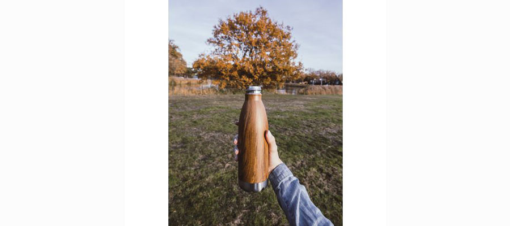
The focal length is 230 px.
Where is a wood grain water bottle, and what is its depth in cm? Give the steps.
Location: (253, 143)
Edge pixels: (253, 86), (253, 190)
Size in pixels = 190 - 86 = 104 px
Actual size ≈ 25.5 cm
Depth = focal length * actual size / size in pixels = 230 * 25.5 / 104 = 56.4 cm
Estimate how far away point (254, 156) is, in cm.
56.1
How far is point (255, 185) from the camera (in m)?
0.562
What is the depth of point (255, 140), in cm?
55.6
